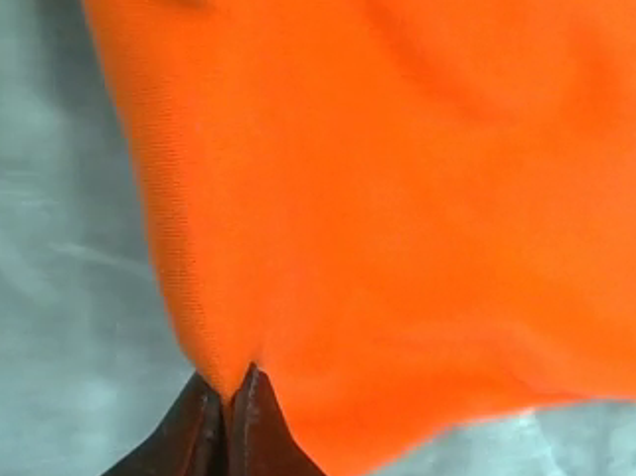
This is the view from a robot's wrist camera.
Which one's nearer, the spot at (599, 344) or the spot at (48, 202)?
The spot at (48, 202).
What distance separates the orange cloth seen at (480, 99) from the camera? Report lengths in cm. Roughly is fine. Say it as you would aloud.
Nineteen centimetres.
Which is closer: the spot at (285, 172), the spot at (629, 208)?
The spot at (285, 172).
please estimate depth for the spot at (271, 50)
Report lengths in cm. Roughly is fine. Say it as you would aloud.
Seventeen centimetres.
Depth reading at the spot at (143, 153)? Report lengths in cm. Roughly is fine. Say it as you would aloud.
Fifteen centimetres.
How far back from the lens is the spot at (407, 419)? Report lengths in cm. Roughly is fine. Say it as you would aloud.
Twenty centimetres.
need distance the spot at (407, 419) to the orange cloth seen at (480, 99)
Report lengths in cm. Roughly is fine. Say it as you would aloud.
Eight centimetres.
